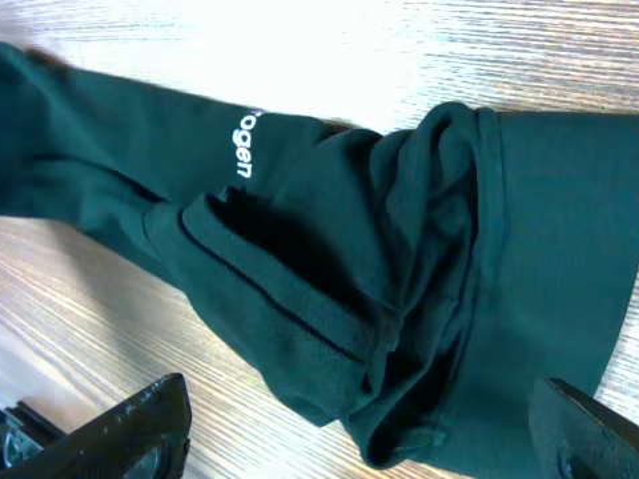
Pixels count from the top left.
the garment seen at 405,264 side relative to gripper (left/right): Right.
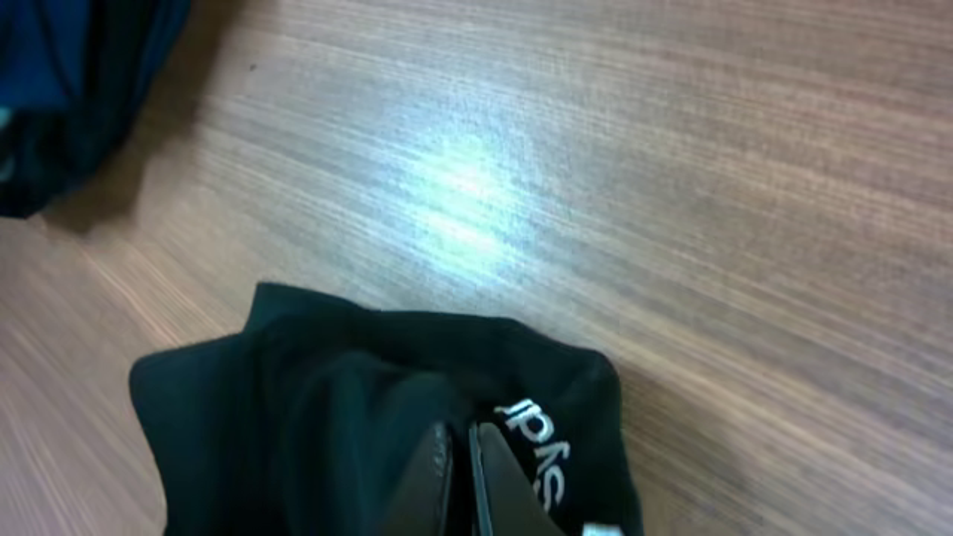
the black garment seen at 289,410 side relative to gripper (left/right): Left.
